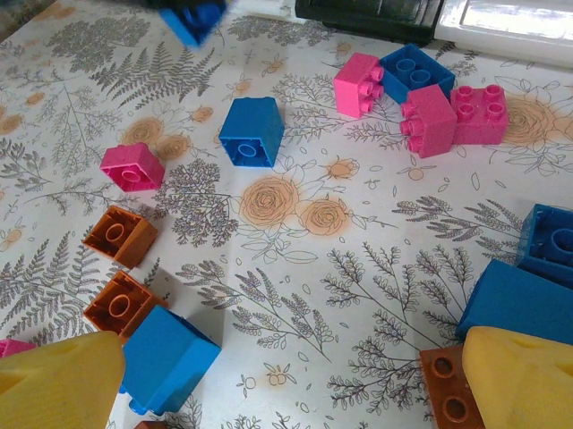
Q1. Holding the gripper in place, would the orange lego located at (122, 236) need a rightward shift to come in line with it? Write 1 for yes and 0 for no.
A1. 1

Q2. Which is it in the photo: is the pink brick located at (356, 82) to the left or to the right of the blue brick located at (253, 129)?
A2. right

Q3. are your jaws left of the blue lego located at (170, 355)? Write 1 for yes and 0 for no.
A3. 0

